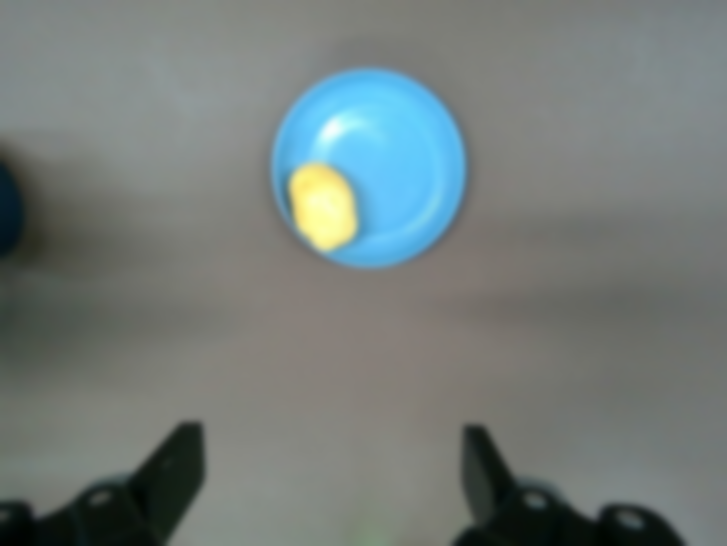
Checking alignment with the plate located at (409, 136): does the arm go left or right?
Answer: right
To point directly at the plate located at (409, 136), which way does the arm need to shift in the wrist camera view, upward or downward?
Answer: up
